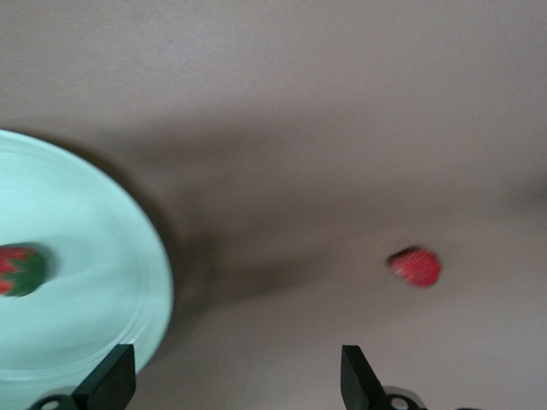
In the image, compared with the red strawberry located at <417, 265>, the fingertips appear lower.
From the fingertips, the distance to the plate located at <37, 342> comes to 17 cm.
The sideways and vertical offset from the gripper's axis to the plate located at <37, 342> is 15 cm left and 3 cm down.
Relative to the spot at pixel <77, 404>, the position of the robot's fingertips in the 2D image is higher.
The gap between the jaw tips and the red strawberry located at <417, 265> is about 17 cm.
